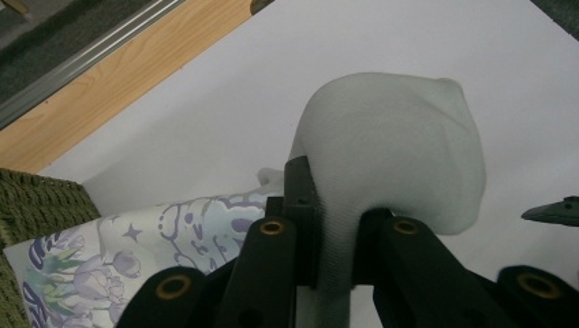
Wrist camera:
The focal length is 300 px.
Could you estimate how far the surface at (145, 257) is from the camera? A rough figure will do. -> 15 cm
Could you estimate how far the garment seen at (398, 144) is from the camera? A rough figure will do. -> 10 cm
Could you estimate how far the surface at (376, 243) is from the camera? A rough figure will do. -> 8 cm
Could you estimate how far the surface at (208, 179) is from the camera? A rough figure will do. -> 34 cm
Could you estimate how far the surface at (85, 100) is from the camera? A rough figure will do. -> 39 cm
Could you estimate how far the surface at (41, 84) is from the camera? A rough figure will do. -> 110 cm
